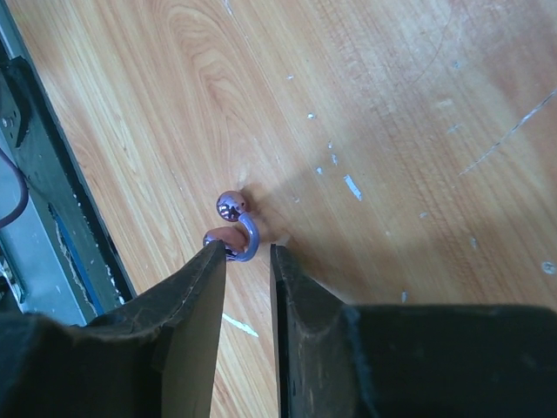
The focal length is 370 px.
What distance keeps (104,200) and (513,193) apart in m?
0.250

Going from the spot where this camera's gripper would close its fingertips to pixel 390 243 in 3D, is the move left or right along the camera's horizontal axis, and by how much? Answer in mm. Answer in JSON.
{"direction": "right", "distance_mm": 47}

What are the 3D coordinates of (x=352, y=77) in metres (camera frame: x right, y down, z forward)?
(0.021, -0.038, 0.109)

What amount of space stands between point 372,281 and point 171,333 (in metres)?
0.077

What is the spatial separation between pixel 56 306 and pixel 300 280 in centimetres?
48.0

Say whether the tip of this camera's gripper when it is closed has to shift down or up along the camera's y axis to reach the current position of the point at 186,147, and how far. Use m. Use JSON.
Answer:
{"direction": "up", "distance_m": 0.046}

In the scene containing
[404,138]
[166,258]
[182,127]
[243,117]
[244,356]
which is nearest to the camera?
[404,138]

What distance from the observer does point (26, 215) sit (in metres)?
0.429

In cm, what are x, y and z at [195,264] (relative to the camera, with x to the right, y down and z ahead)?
(-2.7, 1.8, 11.9)

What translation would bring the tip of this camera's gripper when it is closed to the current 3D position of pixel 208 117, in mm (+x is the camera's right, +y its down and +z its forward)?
(-17, -56, 9)

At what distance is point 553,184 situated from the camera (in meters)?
0.085

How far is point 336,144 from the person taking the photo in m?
0.120

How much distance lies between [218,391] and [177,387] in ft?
0.574

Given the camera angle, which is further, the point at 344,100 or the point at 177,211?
the point at 177,211

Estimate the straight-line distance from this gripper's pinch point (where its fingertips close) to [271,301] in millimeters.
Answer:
26

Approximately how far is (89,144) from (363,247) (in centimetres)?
21.2

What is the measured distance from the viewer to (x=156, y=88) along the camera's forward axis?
0.582 feet

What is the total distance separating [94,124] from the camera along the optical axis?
237mm

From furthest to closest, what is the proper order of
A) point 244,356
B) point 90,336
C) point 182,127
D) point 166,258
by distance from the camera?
point 166,258
point 244,356
point 182,127
point 90,336

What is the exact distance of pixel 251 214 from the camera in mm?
158

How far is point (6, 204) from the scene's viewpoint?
49.6 cm

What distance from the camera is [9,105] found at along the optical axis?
325 millimetres

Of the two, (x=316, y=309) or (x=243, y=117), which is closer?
(x=316, y=309)

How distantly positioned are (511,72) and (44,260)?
1.598 ft

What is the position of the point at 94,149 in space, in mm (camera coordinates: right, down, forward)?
(-126, -41, 249)

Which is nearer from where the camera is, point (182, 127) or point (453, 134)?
point (453, 134)

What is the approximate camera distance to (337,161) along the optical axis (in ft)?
0.398
